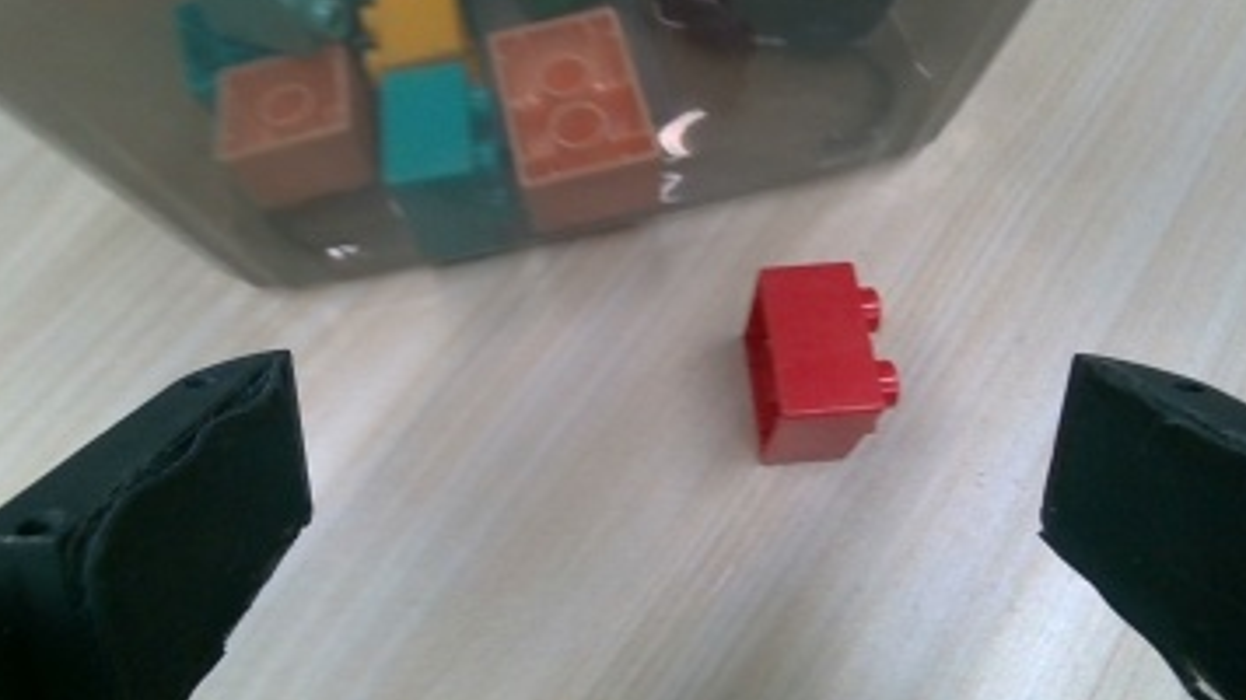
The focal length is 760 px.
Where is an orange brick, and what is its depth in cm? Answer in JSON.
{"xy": [292, 145], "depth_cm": 14.2}
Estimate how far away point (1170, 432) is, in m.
0.074
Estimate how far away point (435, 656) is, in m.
0.155
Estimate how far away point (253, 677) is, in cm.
15.6
